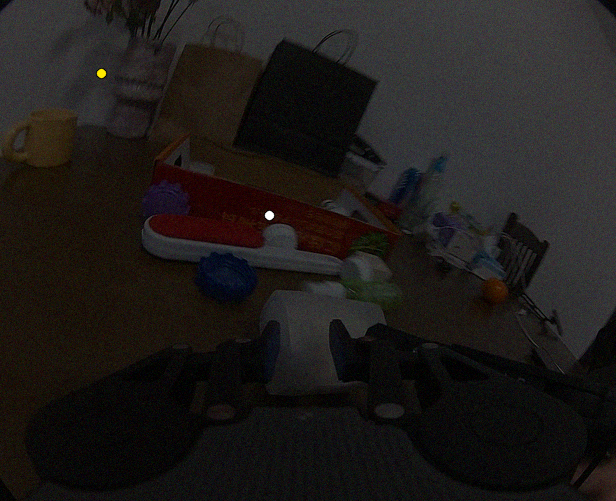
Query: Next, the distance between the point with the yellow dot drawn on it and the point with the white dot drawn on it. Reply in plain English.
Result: From the point with the yellow dot drawn on it to the point with the white dot drawn on it it is 0.690 meters.
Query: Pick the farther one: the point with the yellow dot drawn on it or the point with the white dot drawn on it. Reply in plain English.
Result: Between the point with the yellow dot drawn on it and the point with the white dot drawn on it, the greater distance from the camera belongs to the point with the yellow dot drawn on it.
